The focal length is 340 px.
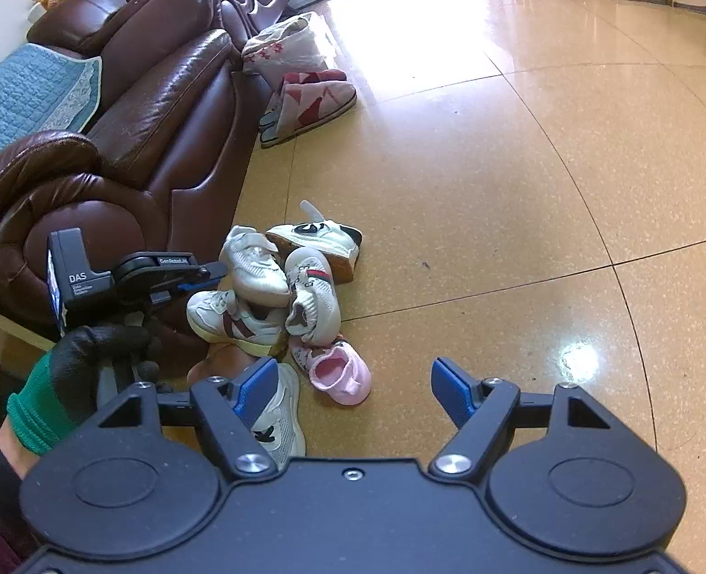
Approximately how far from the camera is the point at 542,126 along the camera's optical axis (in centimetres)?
47.3

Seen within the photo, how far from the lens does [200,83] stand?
1.820 feet

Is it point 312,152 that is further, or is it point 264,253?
point 312,152

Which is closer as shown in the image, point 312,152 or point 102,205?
point 102,205

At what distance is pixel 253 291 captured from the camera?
39.0cm

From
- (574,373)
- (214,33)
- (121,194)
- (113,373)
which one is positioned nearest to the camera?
(113,373)

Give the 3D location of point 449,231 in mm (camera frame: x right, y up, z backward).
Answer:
(135, 78, -457)

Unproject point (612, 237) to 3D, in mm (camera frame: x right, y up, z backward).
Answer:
(348, 66, -354)

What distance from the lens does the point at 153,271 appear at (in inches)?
9.41

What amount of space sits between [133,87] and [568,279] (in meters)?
0.948

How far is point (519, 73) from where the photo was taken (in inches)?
21.77

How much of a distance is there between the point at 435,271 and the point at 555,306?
0.164m

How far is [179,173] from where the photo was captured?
1.692ft

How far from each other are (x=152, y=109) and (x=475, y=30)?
2.748ft

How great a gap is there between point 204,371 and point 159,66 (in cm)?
69.0

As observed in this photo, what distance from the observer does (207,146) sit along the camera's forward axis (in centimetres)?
59.5

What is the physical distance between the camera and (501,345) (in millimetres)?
362

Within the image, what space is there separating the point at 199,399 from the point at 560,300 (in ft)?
1.314

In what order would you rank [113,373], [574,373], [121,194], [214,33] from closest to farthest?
1. [113,373]
2. [574,373]
3. [121,194]
4. [214,33]

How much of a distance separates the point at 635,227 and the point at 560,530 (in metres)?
0.486

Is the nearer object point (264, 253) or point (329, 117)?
point (264, 253)

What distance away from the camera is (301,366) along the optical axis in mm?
417

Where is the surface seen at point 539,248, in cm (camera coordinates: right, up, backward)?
(24.3, 5.0, -39.2)
